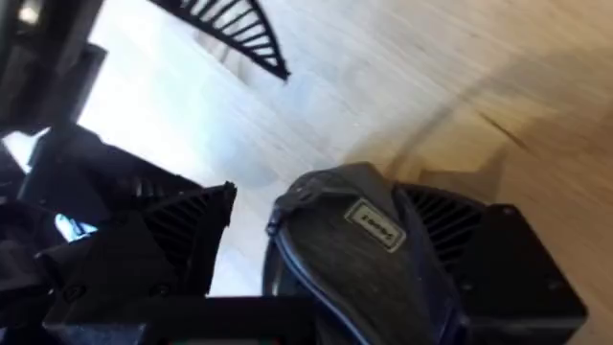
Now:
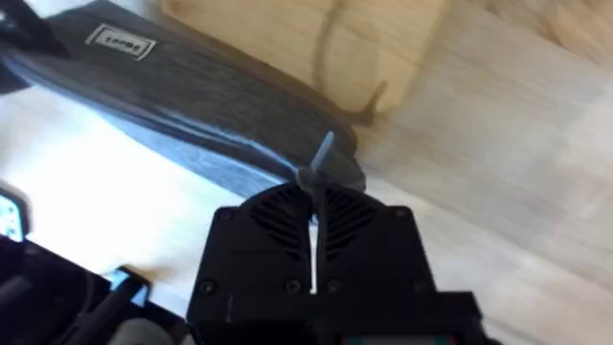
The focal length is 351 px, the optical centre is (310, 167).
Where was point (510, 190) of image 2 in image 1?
out of view
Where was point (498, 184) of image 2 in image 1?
out of view
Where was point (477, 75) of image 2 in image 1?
out of view
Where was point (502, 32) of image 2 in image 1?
out of view
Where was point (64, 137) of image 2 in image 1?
[232, 271]
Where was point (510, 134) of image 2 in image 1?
out of view
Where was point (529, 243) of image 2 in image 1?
out of view
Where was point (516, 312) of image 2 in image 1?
out of view
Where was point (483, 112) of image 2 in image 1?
out of view
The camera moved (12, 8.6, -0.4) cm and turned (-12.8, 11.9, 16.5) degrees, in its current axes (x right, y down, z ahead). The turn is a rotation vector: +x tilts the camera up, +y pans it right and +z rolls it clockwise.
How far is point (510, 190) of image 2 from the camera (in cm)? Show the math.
Same point in image 1: out of view, so can't triangulate
Depth: about 25.9 cm
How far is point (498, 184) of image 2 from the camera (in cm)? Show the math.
Same point in image 1: out of view, so can't triangulate
Depth: about 25.9 cm
